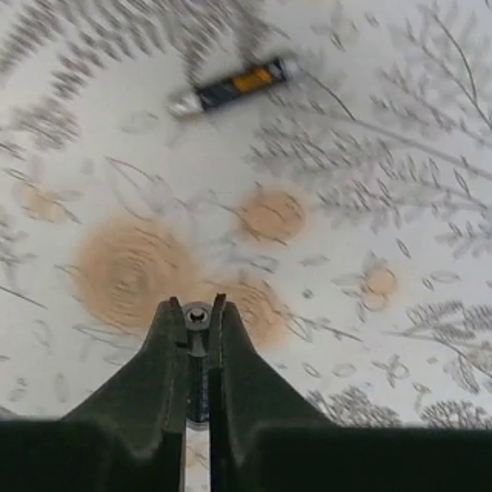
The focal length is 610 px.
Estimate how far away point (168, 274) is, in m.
0.22
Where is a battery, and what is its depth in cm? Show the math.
Pixel: (274, 73)
Opposite edges: (170, 111), (298, 63)
Size in pixels = √((298 − 170)² + (111 − 63)²) = 137 px
Physical size ≈ 4.4 cm
Depth = focal length × physical size / size in pixels = 610 × 4.4 / 137 = 19.6 cm
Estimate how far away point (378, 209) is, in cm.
20.5
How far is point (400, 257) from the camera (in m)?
0.21
